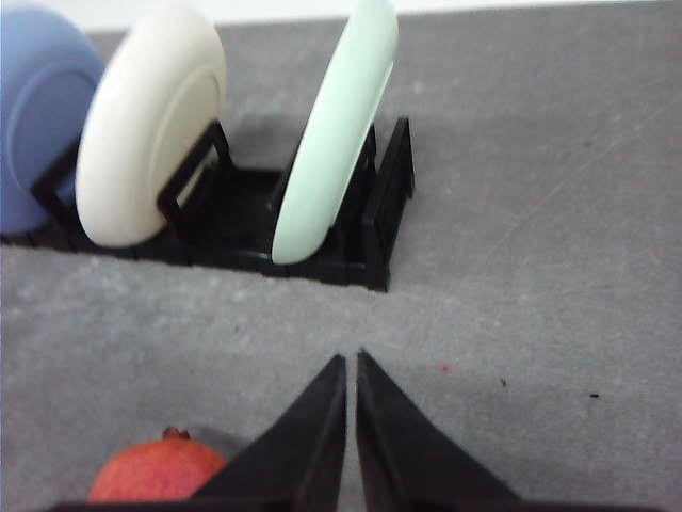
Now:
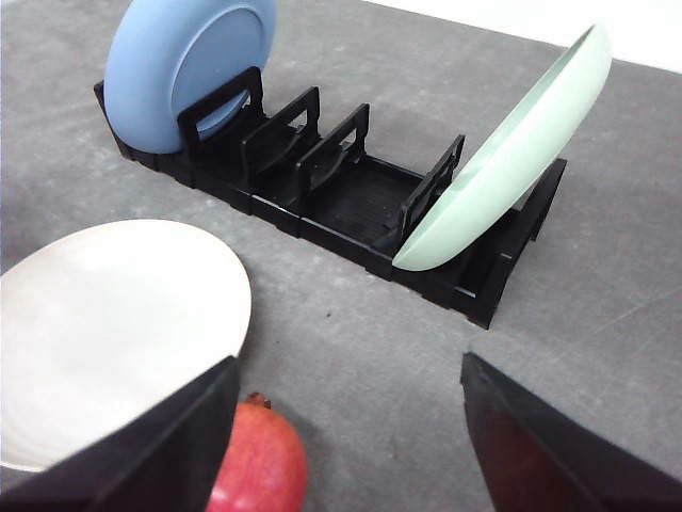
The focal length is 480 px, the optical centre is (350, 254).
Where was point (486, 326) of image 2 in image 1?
[384, 290]
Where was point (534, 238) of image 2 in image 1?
[410, 196]
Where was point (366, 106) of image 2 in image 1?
[215, 121]
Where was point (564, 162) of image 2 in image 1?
[405, 118]
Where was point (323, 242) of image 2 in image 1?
[216, 263]
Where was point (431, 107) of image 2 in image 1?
[292, 104]
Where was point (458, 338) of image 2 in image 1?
[362, 309]
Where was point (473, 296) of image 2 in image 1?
[363, 266]
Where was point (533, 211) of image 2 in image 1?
[385, 172]
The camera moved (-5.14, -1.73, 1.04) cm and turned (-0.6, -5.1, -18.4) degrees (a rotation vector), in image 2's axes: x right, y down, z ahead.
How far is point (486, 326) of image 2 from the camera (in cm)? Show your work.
In image 1: (384, 290)
Lens distortion: small
With the camera's turn undone = (384, 290) rotated by (0.6, 5.1, 18.4) degrees = (414, 301)
Shift in x = 414 - 486 = -72 px
Pixels from centre = 414 - 350 = 64 px
Depth = (focal length × move right - pixels from centre × move ahead) / shift = (480 × (-5.14) - 64 × 1.04) / (-72) = (-2467.2 - 66.56) / (-72) = -2533.76 / (-72) = 35.2 cm
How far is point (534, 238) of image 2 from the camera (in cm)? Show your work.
In image 1: (410, 196)
Lens distortion: small
With the camera's turn undone = (410, 196) rotated by (0.6, 5.1, 18.4) degrees = (470, 219)
Shift in x = 470 - 534 = -64 px
Pixels from centre = 470 - 350 = 120 px
Depth = (focal length × move right - pixels from centre × move ahead) / shift = (480 × (-5.14) - 120 × 1.04) / (-64) = (-2467.2 - 124.8) / (-64) = -2592 / (-64) = 40.5 cm
